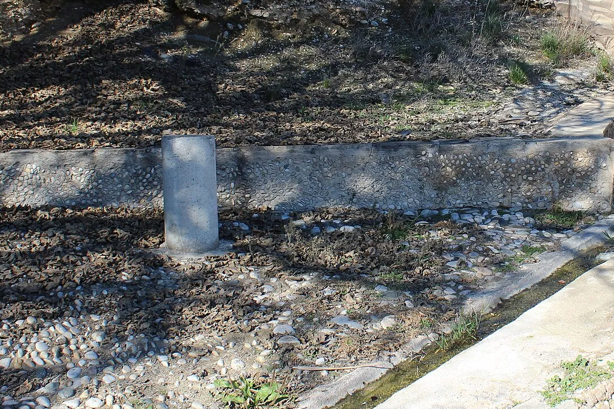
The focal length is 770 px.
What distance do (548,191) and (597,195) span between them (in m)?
0.34

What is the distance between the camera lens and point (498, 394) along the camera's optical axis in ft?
9.56

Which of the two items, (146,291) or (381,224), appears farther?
(381,224)

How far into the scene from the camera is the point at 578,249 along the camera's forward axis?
4.64 meters

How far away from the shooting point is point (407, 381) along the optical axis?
348 cm

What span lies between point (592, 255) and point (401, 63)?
3.40 m

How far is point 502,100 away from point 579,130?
5.15 ft

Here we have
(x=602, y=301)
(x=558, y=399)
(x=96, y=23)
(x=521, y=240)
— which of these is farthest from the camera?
(x=96, y=23)

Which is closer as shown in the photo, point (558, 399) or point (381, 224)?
point (558, 399)

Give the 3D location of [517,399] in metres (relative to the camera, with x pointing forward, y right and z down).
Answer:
(2.84, 0.78, 0.72)

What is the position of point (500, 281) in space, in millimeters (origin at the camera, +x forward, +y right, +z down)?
(4301, 1090, 436)

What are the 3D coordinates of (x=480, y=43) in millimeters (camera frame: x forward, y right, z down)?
(7772, 1791, -1663)

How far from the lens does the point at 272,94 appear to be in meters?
6.69

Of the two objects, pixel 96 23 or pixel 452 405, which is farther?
pixel 96 23

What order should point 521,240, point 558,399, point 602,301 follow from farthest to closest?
1. point 521,240
2. point 602,301
3. point 558,399

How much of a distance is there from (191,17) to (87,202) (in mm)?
3253

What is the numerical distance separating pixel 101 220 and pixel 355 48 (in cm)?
359

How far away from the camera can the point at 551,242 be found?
4.76m

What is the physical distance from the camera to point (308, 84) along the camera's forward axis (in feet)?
22.8

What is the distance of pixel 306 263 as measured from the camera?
14.8 ft

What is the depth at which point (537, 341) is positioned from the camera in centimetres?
321

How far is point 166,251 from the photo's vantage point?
4.54 m

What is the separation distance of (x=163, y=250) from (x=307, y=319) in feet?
3.45
